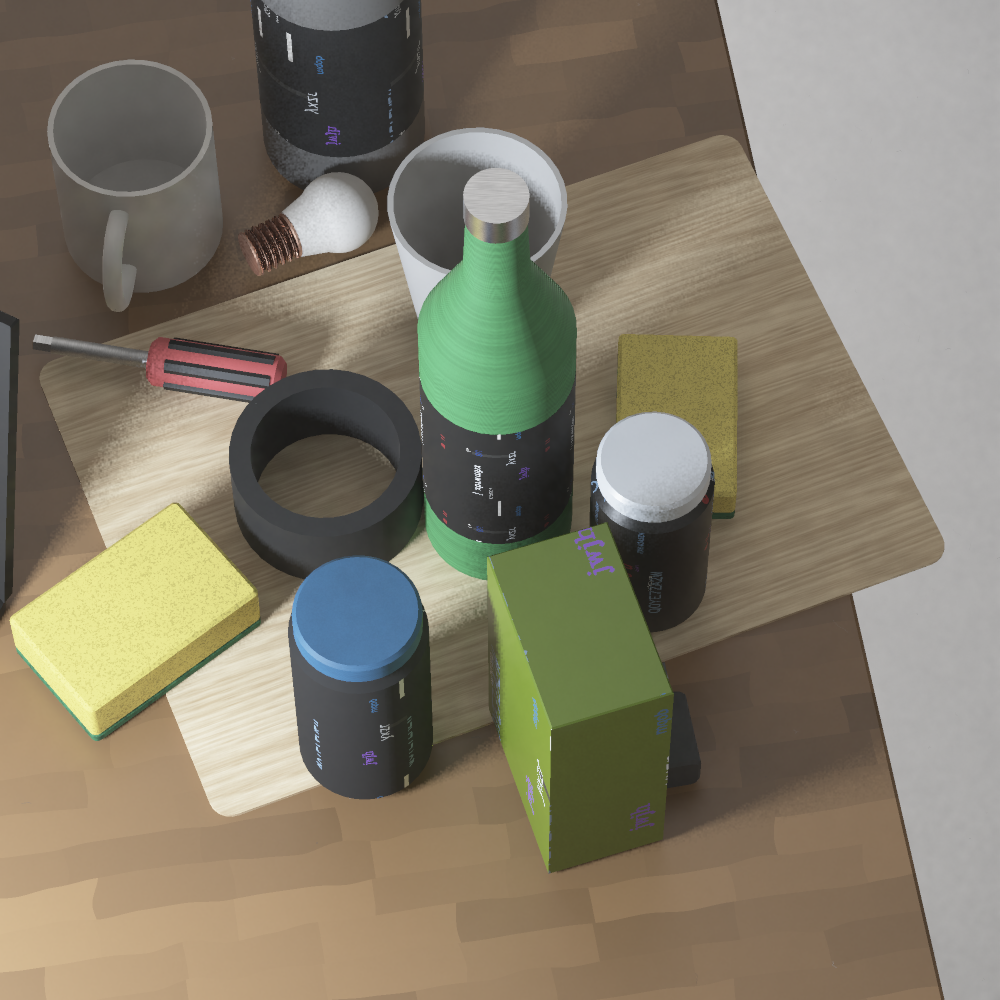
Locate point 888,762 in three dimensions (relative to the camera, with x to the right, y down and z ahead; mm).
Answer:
(194, 131, 2109)

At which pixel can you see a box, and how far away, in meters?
(578, 696), 1.942 meters

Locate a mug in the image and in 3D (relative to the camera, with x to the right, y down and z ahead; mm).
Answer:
(136,177), at (-196, -174, 2274)

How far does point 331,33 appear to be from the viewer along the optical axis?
2.138 meters

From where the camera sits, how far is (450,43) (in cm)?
232.1

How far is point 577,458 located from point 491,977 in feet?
0.958

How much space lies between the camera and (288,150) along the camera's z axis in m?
2.249

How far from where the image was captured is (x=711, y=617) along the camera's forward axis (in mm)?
2146

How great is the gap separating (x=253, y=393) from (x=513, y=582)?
0.273 metres

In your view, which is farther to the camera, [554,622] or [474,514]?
[474,514]

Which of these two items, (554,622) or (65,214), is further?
(65,214)

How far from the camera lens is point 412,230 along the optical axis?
2.186 meters

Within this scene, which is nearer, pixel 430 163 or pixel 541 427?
pixel 541 427

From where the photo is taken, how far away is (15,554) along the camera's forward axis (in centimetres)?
216.7

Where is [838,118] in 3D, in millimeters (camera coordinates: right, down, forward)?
(247, -278, 3081)

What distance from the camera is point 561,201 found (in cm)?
213.9

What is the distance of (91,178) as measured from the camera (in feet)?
7.458

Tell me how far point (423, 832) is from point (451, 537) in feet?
0.499

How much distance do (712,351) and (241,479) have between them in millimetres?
257
